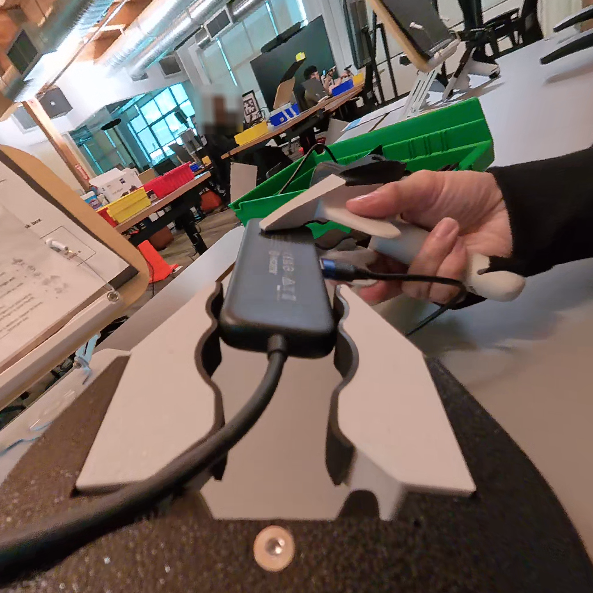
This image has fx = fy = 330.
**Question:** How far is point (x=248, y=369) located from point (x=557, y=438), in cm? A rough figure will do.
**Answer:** 23

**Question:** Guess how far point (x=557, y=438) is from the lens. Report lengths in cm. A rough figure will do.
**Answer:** 17

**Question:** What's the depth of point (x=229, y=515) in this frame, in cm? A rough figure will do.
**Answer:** 20

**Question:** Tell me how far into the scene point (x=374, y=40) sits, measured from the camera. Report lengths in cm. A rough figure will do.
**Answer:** 214

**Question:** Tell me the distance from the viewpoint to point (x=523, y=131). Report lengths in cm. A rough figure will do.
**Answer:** 59

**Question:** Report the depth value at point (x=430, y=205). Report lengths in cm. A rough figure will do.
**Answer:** 22

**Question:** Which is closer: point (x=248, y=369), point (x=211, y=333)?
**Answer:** point (x=211, y=333)

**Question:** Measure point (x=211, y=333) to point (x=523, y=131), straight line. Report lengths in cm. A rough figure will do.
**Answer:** 69

